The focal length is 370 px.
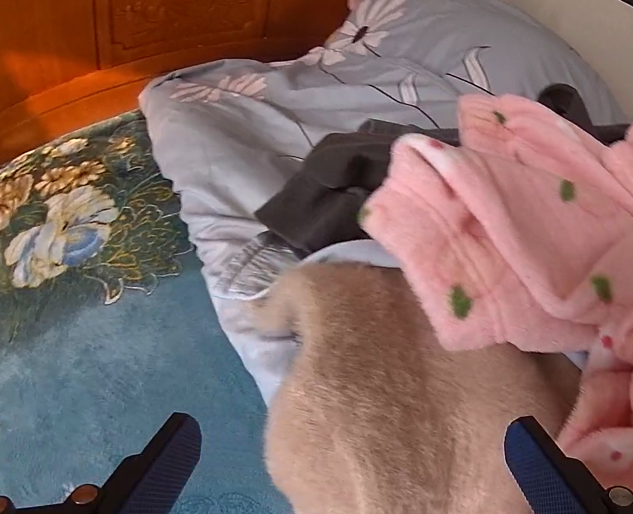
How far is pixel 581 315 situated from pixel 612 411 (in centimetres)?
5.9

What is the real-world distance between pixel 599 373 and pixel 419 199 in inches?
5.63

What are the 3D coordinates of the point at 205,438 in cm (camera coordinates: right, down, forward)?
(-10.2, 15.7, 28.7)

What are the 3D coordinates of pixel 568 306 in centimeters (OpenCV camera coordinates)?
(11.6, 1.9, 14.1)

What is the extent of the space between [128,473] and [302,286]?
0.420 feet

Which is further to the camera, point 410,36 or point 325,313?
point 410,36

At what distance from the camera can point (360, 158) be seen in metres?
0.26

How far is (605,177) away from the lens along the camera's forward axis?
0.598 feet

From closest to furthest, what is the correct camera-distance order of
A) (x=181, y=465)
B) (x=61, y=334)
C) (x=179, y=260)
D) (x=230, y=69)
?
(x=181, y=465) → (x=61, y=334) → (x=179, y=260) → (x=230, y=69)

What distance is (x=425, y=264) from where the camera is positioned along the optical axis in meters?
0.16

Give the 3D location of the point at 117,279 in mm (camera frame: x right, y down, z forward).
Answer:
(-243, 20, 400)

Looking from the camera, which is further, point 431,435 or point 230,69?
point 230,69

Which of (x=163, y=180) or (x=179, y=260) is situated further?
(x=163, y=180)

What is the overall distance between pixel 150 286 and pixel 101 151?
37.0cm

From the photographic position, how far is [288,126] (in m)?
0.50

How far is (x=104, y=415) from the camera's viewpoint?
0.29m

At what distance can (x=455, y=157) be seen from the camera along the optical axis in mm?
168

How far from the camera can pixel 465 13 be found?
19.86 inches

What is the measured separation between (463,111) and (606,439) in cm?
23.5

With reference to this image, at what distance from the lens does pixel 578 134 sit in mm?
208

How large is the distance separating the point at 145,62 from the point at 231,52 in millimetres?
204

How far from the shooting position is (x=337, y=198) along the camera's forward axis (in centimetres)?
27.0

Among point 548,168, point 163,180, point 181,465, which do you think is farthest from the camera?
point 163,180
